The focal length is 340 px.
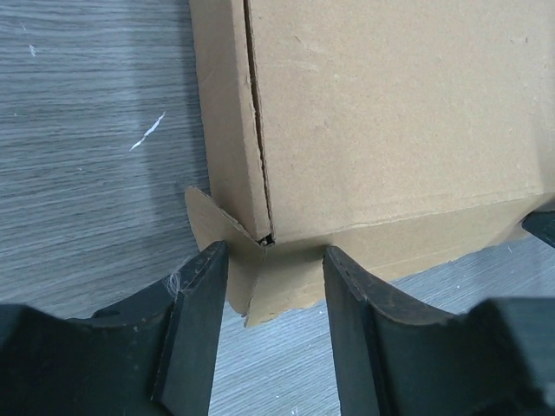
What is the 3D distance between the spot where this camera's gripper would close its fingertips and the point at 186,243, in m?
0.052

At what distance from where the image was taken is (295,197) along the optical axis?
129 mm

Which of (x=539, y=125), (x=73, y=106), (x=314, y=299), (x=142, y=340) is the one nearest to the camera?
(x=142, y=340)

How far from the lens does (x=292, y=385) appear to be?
8.10 inches

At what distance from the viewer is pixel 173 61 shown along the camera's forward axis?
0.171 meters

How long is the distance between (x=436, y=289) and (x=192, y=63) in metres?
0.236

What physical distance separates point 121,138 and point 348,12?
119 millimetres

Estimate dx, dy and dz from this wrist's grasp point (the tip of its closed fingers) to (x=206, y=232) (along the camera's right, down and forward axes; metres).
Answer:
(-0.031, -0.006, 0.011)

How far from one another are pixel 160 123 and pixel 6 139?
64mm

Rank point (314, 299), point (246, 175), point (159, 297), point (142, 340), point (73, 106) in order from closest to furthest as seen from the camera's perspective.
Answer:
point (142, 340), point (159, 297), point (246, 175), point (73, 106), point (314, 299)

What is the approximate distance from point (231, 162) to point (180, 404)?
0.087m

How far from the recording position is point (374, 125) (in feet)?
0.492

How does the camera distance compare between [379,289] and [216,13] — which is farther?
[216,13]

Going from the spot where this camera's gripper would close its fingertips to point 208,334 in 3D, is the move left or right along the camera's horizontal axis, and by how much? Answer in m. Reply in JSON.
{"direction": "left", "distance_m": 0.020}

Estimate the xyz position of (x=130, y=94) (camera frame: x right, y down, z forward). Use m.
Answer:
(-0.071, -0.056, 0.162)

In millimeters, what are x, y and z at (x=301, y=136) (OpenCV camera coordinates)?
(9, -28, 132)

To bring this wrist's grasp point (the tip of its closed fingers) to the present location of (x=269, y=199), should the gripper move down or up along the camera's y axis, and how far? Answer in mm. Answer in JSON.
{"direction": "up", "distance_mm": 20}

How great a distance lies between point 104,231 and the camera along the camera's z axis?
0.158 metres

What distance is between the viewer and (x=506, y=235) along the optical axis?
10.19 inches

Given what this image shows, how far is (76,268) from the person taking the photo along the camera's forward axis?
0.154 meters

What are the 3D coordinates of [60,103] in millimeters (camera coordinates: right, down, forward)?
(-97, -47, 150)

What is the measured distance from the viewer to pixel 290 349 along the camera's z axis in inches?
8.06

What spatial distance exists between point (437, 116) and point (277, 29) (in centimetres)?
9.2

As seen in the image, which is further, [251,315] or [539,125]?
[539,125]

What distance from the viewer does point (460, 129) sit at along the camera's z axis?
0.177 metres

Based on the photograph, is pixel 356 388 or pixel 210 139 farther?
pixel 210 139

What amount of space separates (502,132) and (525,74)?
5.1 centimetres
